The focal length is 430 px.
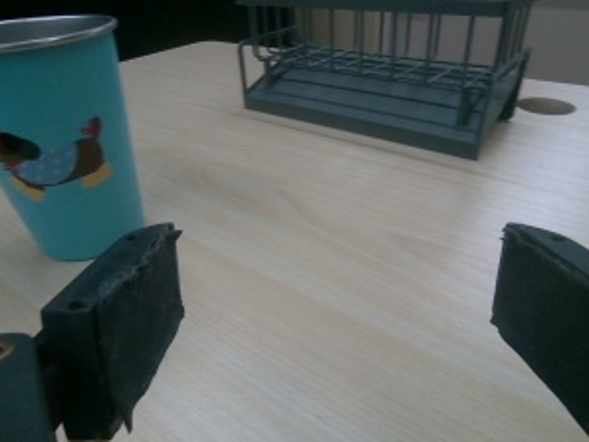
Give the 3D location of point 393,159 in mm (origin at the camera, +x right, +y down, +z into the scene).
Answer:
(73, -45, 315)

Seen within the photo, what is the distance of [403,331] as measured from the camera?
7.10 inches

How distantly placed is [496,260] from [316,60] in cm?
28.8

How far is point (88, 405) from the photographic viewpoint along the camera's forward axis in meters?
0.068

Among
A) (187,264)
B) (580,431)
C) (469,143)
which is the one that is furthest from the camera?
(469,143)

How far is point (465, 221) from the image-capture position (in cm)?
24.5

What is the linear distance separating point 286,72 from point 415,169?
0.628 ft

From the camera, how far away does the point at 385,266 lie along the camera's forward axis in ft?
0.708

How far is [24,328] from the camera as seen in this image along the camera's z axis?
196mm

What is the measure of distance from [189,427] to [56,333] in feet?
0.338

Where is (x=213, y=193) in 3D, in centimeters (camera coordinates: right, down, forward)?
(-5.5, -1.9, 29.0)

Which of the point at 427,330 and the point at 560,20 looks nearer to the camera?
the point at 427,330

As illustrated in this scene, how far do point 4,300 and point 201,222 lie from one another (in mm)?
107

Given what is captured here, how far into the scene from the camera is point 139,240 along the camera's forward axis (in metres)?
0.088

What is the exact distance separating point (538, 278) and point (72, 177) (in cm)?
19.9

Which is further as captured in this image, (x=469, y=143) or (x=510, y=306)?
(x=469, y=143)

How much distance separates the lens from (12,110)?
0.589 ft

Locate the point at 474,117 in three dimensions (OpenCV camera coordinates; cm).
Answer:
(13.3, -7.6, 31.6)

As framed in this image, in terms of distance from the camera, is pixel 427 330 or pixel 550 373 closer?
pixel 550 373

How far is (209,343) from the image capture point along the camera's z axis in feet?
0.598

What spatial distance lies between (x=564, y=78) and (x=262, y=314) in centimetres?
157.8

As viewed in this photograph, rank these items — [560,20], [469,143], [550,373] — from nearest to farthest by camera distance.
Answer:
[550,373] → [469,143] → [560,20]

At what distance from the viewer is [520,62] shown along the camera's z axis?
352mm
